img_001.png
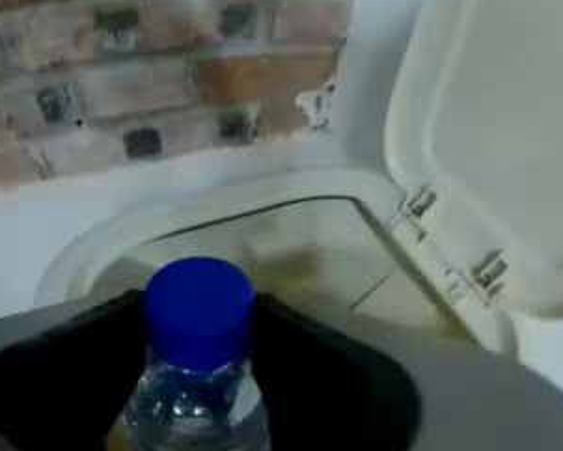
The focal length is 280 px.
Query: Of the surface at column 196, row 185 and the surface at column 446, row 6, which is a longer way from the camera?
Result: The surface at column 196, row 185, by depth.
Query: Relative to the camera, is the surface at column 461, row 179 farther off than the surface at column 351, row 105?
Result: no
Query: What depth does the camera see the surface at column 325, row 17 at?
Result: The surface at column 325, row 17 sits about 10.2 inches away.
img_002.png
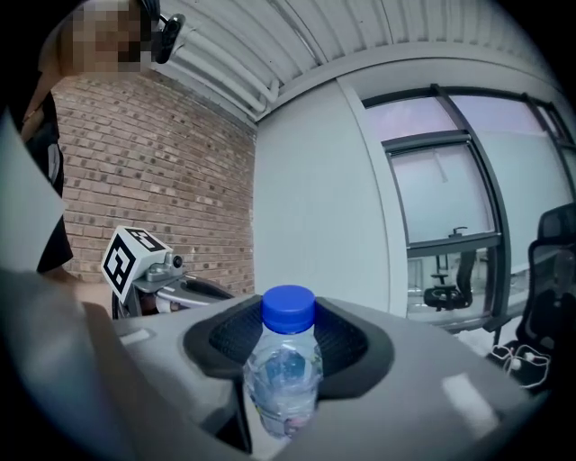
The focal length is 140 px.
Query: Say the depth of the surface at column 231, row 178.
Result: The depth is 43.6 inches.
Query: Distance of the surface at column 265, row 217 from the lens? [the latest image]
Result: Approximately 46.7 inches.
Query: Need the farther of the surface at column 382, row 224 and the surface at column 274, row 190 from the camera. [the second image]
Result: Looks like the surface at column 274, row 190.
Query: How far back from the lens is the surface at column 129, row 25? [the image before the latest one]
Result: The depth is 6.6 inches.
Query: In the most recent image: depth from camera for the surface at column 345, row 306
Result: 3.3 inches from the camera.
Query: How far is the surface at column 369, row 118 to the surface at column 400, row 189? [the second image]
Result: About 23.3 inches, straight-line.
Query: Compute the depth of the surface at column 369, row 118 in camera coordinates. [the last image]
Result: It's roughly 28.7 inches from the lens.
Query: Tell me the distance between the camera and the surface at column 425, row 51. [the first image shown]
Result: Its depth is about 6.5 inches.
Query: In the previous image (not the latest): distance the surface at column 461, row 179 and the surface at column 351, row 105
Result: roughly 7.5 inches
